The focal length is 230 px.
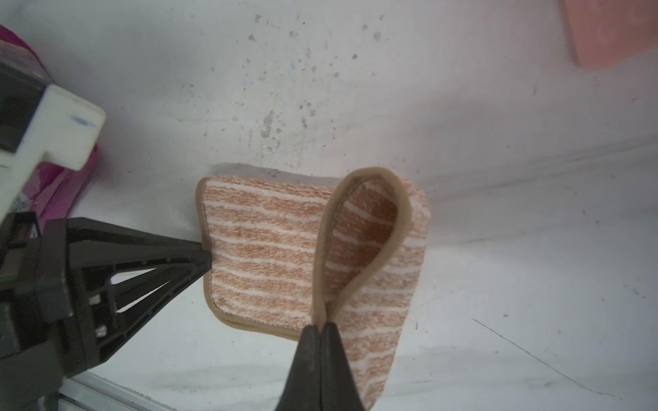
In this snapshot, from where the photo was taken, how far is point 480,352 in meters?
0.16

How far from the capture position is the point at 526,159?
14.8 centimetres

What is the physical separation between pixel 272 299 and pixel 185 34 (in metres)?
0.21

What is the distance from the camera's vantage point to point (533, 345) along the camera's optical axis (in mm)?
157

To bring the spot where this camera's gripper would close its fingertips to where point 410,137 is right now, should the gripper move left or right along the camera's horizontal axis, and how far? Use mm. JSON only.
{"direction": "right", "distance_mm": 61}

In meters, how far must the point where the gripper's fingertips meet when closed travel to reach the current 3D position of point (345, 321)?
0.01

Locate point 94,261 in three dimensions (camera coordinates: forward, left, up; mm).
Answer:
(127, 125, -29)

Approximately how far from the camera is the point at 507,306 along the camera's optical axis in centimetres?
15.8

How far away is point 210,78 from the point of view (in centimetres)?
18.6

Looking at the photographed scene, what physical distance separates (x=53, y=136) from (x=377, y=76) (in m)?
0.18

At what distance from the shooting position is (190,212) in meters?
0.20

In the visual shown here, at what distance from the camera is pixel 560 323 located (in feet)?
0.50

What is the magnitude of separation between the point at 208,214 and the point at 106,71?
0.512ft

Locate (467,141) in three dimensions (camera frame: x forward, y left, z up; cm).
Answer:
(15.3, -9.7, 4.0)

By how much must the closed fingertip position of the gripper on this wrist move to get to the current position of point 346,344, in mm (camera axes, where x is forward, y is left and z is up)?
(4, -10, -5)

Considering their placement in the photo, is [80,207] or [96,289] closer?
[96,289]

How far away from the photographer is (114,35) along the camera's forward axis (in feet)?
0.66

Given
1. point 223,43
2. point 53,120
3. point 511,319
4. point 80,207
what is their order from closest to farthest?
point 53,120 < point 511,319 < point 223,43 < point 80,207

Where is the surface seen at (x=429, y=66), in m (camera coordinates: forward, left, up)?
(0.154, -0.072, 0.087)

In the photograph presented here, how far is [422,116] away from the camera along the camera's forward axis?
15.8 cm

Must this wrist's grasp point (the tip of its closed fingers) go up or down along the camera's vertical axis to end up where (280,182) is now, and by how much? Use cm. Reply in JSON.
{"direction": "up", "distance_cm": 6.7}

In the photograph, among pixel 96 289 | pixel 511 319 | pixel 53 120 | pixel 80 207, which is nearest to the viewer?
pixel 53 120

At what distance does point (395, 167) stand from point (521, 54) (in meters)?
0.10

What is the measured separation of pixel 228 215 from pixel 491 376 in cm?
22.4

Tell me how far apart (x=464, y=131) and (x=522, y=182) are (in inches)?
1.90

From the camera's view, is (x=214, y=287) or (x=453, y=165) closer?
(x=453, y=165)
